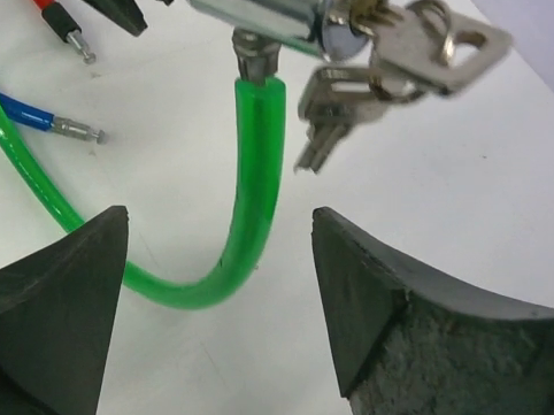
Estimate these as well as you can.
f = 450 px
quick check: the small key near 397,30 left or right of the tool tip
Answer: right
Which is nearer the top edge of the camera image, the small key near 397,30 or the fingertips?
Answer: the small key near 397,30
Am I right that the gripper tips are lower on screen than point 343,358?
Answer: no
